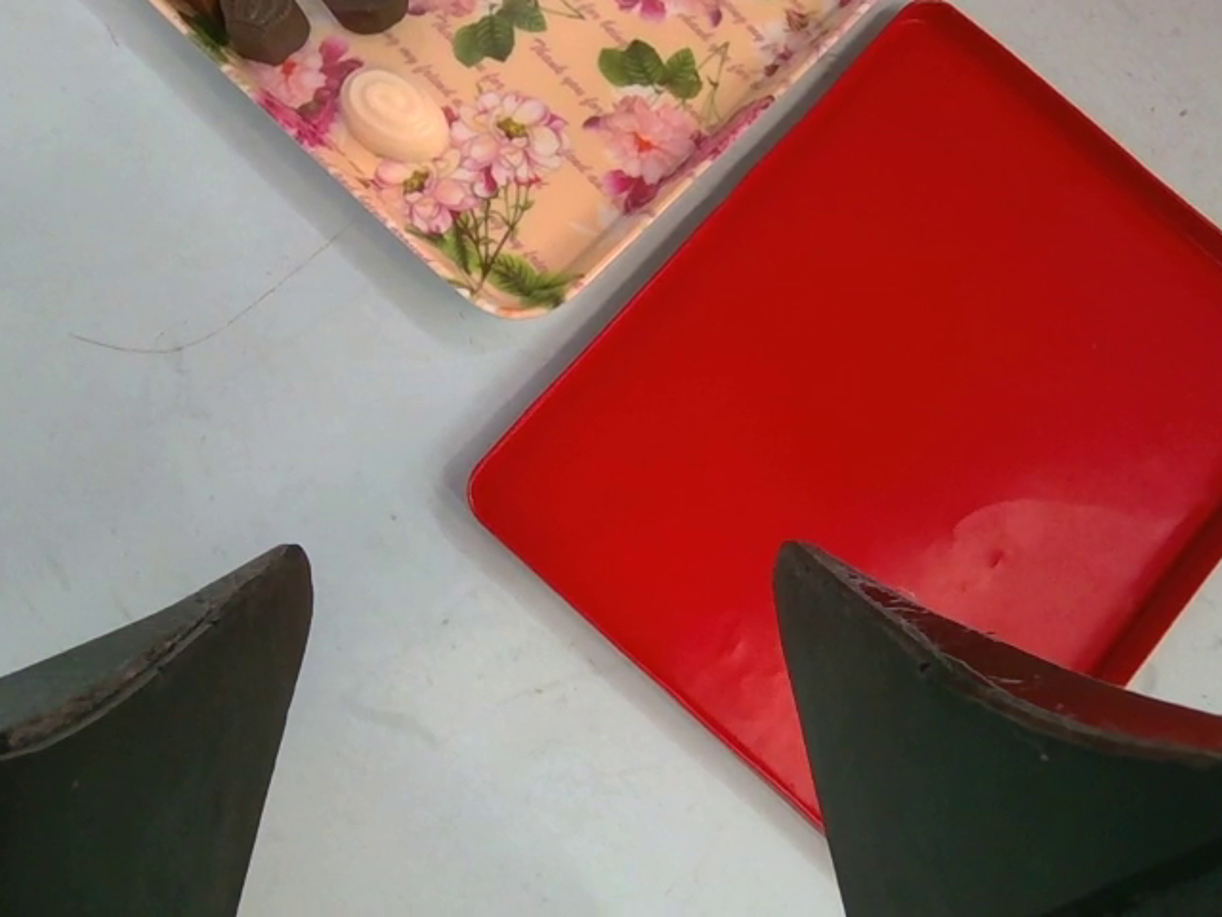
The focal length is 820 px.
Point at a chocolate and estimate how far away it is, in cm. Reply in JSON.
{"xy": [264, 39], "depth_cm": 27.5}
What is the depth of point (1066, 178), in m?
0.293
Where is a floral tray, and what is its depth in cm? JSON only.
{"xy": [600, 94], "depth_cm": 28.7}
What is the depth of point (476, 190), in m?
0.280
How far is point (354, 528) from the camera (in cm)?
26.5
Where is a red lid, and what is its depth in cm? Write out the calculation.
Position in the image: (961, 371)
Edges: (687, 704), (1151, 176)
Size in the image = √((1151 − 687)² + (704 − 176)²) = 703 px
True size ≈ 24.9 cm
Distance = focal length × true size ÷ size in the image = 820 × 24.9 ÷ 703 = 29.0 cm
